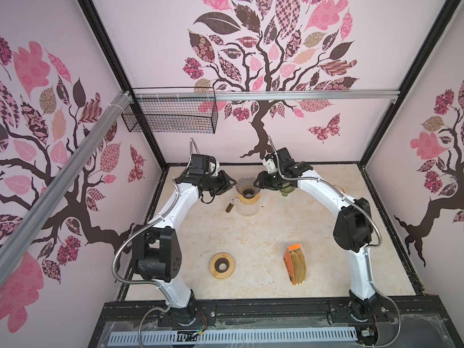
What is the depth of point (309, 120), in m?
1.074
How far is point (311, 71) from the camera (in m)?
0.887
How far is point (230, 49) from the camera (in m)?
0.809
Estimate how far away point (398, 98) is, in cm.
94.4
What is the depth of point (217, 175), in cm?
80.7
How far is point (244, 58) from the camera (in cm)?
83.6
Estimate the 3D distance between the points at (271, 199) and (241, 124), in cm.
42.0
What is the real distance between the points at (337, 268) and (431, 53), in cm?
91.3
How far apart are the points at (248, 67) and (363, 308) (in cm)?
96.7
